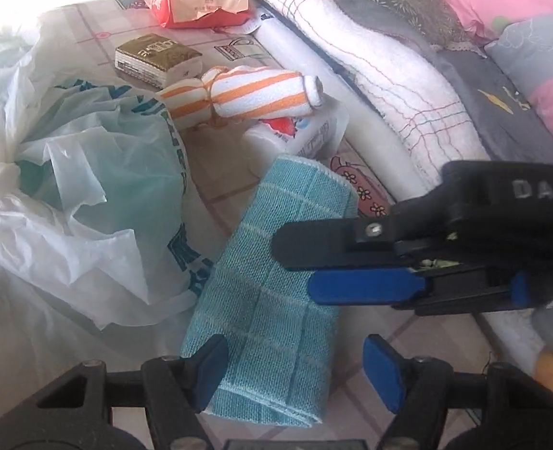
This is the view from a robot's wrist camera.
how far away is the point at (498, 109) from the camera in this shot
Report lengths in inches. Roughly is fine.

18 in.

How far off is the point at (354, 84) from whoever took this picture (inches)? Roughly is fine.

14 in.

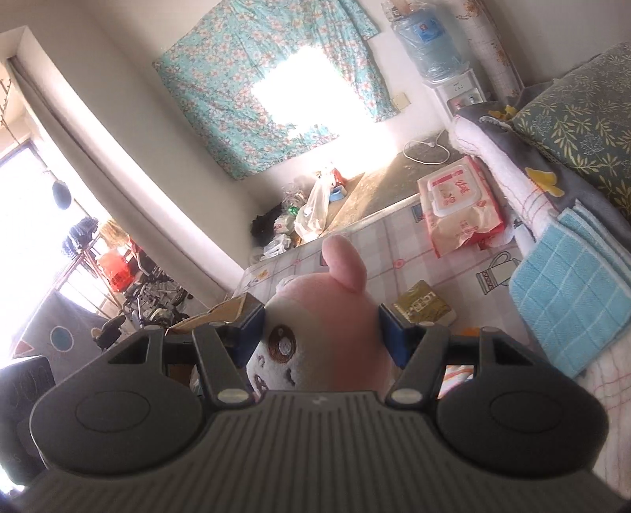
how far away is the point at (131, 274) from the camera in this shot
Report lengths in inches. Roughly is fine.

78 in.

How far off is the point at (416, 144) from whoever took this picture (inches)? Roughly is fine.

68 in.

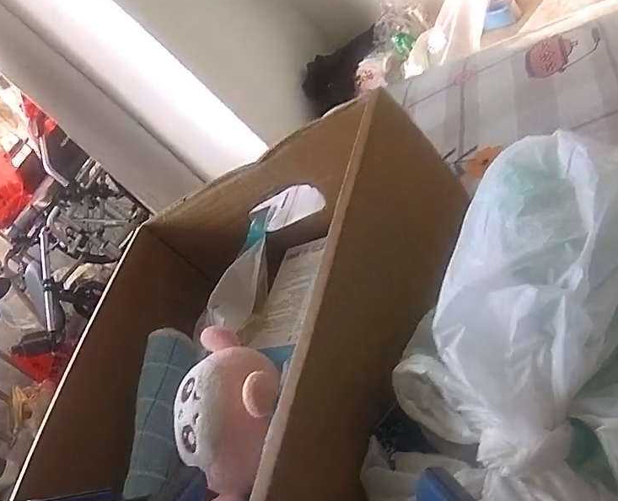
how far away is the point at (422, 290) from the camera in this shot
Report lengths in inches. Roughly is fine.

15 in.

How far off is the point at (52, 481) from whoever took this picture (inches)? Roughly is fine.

18 in.

